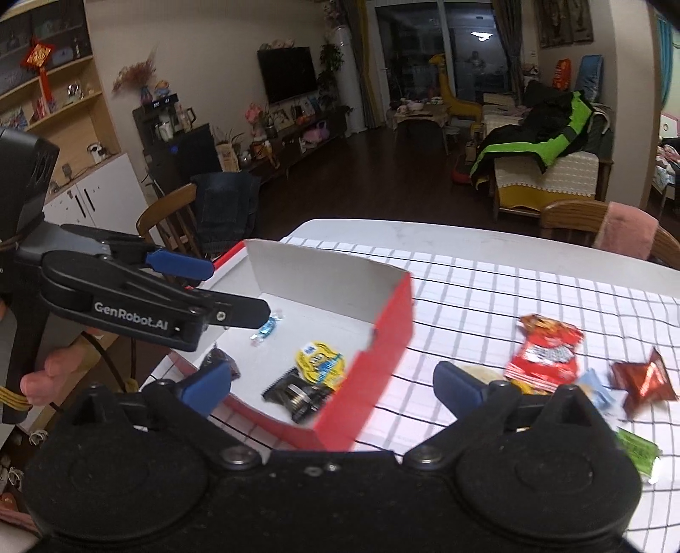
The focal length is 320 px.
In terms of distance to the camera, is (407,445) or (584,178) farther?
(584,178)

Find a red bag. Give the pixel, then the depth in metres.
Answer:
[544, 353], 0.311 metres

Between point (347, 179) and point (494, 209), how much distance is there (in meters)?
1.43

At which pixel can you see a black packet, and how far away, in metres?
[298,394], 0.339 metres

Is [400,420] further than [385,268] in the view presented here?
No

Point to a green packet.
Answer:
(638, 453)

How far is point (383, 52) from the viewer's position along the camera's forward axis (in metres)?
3.63

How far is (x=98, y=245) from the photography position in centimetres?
16.1

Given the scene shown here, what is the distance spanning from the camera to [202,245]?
4.116ft

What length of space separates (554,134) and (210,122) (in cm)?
271.6

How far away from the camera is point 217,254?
1.30m

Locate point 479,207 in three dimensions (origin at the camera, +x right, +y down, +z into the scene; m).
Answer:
(1.048, -0.600, 2.036)

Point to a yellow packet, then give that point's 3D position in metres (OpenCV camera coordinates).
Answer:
(321, 362), at (-0.014, 0.089, 0.398)

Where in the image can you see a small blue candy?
[268,328]

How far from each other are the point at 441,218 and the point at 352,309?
178.0 cm

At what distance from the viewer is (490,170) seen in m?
1.68

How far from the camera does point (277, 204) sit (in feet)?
8.79

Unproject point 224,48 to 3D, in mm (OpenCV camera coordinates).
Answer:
(-1048, -2368, 2284)

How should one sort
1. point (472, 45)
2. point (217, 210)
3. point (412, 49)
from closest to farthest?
point (217, 210) < point (472, 45) < point (412, 49)

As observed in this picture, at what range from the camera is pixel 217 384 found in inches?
4.32

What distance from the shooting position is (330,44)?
11.351 ft

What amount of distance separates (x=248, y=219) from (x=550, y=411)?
1328 mm

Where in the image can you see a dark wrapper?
(221, 360)
